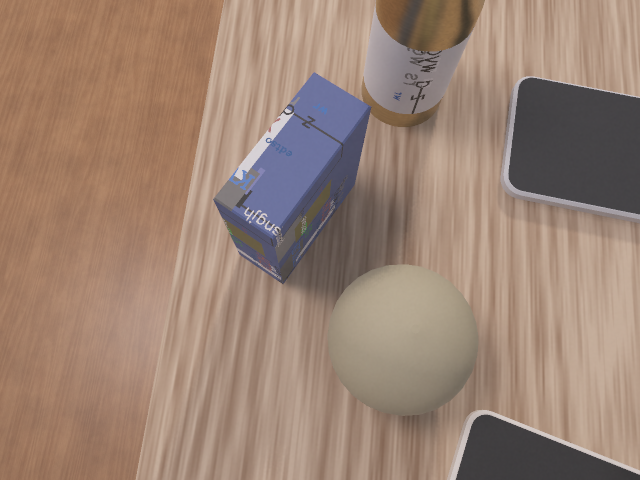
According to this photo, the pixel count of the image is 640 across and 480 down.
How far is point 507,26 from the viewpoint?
33.1 centimetres

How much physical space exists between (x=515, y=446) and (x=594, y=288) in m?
0.095

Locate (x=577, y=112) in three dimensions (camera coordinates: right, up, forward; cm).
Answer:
(14.6, 7.2, 30.6)

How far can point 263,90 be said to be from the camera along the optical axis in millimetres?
315

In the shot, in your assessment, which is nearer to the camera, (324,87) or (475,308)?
(324,87)

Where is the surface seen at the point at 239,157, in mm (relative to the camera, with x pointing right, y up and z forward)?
(-45, 46, 303)

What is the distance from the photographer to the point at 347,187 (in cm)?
28.2

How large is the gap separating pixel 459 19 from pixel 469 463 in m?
0.200

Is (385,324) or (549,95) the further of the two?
(549,95)

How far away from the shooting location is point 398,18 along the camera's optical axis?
23.1 centimetres

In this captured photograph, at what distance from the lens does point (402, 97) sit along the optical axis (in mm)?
280

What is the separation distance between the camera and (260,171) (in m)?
0.209

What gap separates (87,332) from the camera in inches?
38.44

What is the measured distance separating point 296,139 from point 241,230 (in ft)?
0.146

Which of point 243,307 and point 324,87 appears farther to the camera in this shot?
point 243,307

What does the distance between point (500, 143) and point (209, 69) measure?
94.4cm

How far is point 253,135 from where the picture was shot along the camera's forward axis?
0.307m
